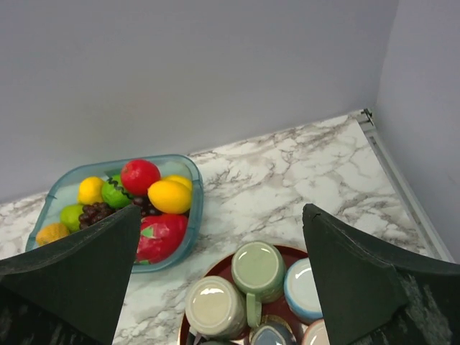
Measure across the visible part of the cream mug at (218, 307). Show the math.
Actual span ≈ 9.1 cm
Edges: (185, 307), (245, 307)
Apparent span = 245 − 185 = 60 px
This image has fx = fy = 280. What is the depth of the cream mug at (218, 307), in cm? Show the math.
Distance from the camera = focal length × actual span / apparent span = 280 × 9.1 / 60 = 42.5 cm
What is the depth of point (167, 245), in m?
0.506
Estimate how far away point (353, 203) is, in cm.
54.6
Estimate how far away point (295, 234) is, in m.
0.539
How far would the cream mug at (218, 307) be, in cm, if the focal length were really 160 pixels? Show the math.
Distance from the camera = focal length × actual span / apparent span = 160 × 9.1 / 60 = 24.3 cm
